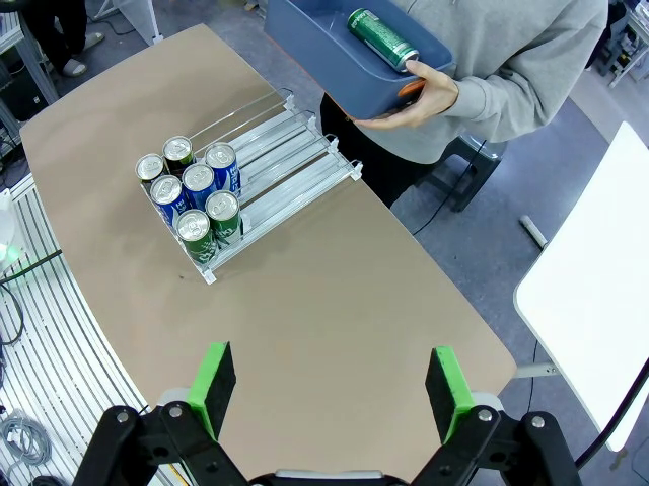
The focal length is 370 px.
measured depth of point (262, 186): 70.6 centimeters
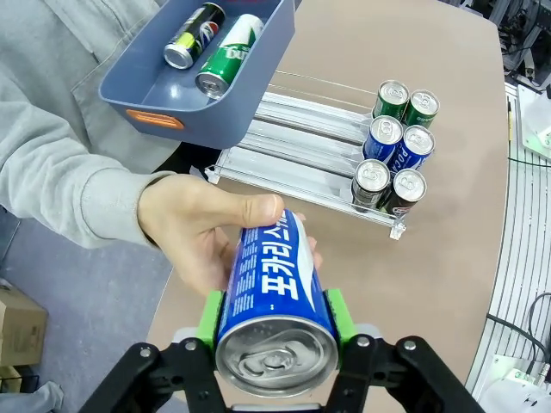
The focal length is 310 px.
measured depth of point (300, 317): 10.6 centimeters
